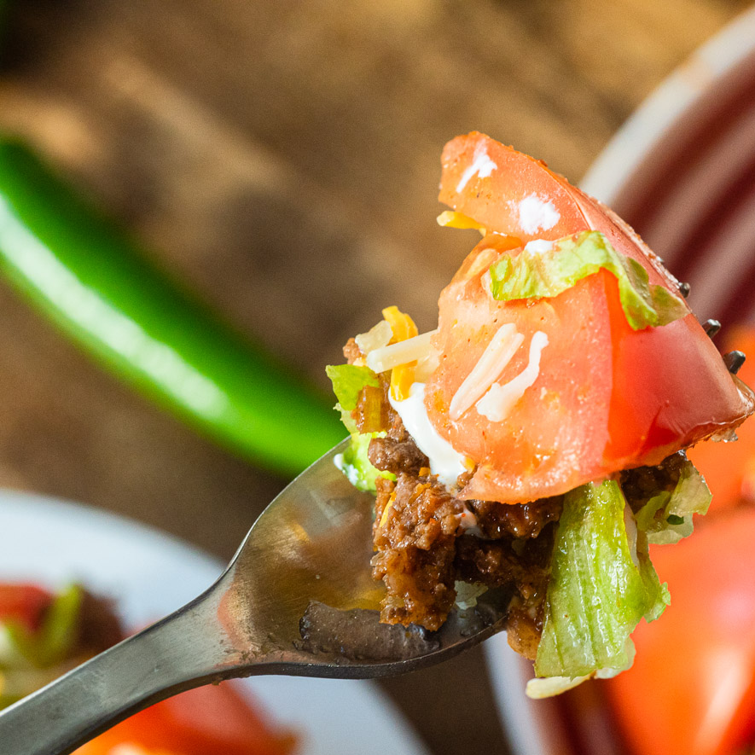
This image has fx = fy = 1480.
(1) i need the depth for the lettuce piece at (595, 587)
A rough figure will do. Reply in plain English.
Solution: From the viewpoint of this photo, the lettuce piece at (595, 587) is 7 inches away.
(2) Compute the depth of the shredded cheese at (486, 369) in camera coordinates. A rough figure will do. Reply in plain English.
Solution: From the lens, the shredded cheese at (486, 369) is about 7 inches away.
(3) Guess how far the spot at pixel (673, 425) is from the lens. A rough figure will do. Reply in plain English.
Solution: Along the camera's viewing axis, the spot at pixel (673, 425) is 7 inches out.
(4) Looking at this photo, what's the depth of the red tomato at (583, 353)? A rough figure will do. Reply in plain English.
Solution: The depth of the red tomato at (583, 353) is 6 inches.
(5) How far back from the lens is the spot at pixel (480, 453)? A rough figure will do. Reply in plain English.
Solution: In camera coordinates, the spot at pixel (480, 453) has a depth of 7 inches.
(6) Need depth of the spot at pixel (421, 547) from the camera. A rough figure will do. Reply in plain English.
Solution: The distance from the camera to the spot at pixel (421, 547) comes out to 7 inches.
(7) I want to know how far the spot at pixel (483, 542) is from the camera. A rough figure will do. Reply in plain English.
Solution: The spot at pixel (483, 542) has a depth from the camera of 7 inches.
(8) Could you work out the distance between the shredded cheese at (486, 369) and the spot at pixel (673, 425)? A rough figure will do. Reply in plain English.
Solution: The distance separating the shredded cheese at (486, 369) and the spot at pixel (673, 425) is roughly 1 inch.
